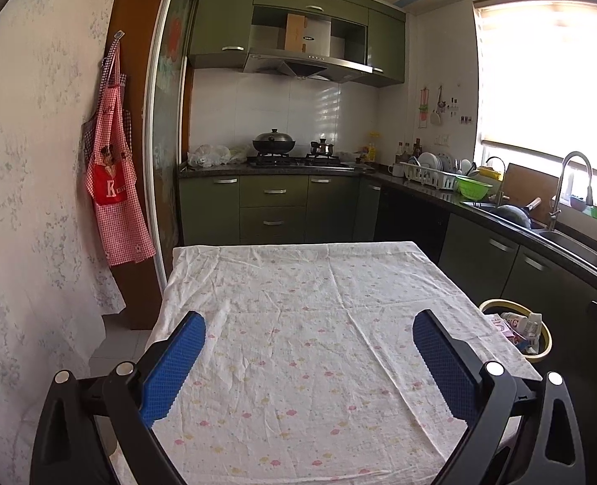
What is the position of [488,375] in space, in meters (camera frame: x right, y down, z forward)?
(0.059, 0.042, 0.056)

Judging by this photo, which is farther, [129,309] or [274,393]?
[129,309]

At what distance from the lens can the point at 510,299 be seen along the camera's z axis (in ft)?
2.394

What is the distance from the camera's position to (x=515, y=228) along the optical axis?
727 mm

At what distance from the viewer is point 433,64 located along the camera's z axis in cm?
147.6

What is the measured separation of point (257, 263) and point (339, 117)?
78.87 inches

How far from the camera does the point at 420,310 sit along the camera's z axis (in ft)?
1.401

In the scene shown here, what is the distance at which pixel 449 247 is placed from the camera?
105.9 centimetres

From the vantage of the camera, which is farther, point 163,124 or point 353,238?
point 353,238

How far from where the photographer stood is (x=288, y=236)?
1.825m

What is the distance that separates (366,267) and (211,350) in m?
0.392

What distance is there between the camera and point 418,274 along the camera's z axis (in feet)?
1.824

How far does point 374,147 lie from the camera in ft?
7.324

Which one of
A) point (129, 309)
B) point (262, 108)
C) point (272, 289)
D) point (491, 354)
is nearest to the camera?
point (491, 354)

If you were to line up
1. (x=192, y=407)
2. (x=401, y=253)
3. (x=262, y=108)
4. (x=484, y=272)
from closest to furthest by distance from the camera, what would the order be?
(x=192, y=407) → (x=401, y=253) → (x=484, y=272) → (x=262, y=108)

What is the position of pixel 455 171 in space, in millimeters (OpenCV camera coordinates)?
(1041, -475, 1437)

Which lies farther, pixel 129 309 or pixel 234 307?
pixel 129 309

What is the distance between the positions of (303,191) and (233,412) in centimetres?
159.9

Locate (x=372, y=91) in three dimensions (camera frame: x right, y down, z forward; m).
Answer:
(0.706, -1.458, 2.099)

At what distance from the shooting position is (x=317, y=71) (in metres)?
1.671

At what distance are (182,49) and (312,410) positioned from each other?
188.2 cm

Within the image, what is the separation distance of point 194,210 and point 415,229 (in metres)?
1.353

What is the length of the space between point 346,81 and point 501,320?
7.160 feet
